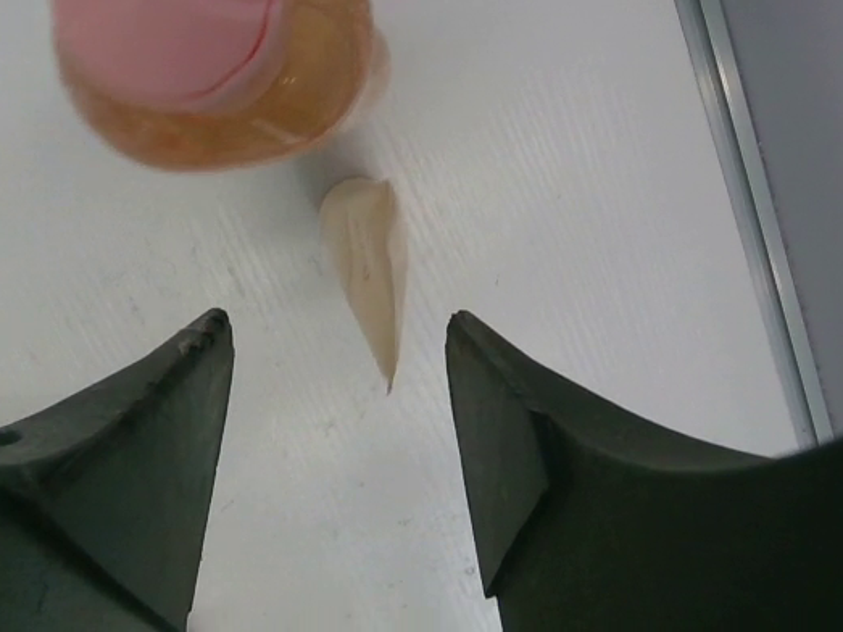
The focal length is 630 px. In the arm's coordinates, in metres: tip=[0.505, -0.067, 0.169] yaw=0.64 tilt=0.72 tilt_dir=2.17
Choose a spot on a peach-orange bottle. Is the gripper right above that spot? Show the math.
Peach-orange bottle: at (216, 37)
Where the gripper would land: (330, 241)
Offset right in the image ≈ -0.020 m
Offset up in the image ≈ 0.056 m
Image right, in the arm's axes = (cos(yaw), sin(yaw)) = (cos(0.64), sin(0.64)) = (0.802, 0.597)
Image up, in the arm's axes = (-sin(yaw), cos(yaw)) = (-0.597, 0.802)
Move = offset right · image right + offset up · image up = -0.020 · (0.802, 0.597) + 0.056 · (-0.597, 0.802) = (-0.049, 0.033) m
New position = tip + move = (0.505, -0.067) + (-0.049, 0.033) = (0.456, -0.034) m
Length of the move = √((-0.049)² + 0.033²) = 0.059 m
Lined up (within 0.02 m)? 0.059 ≥ 0.02, so no
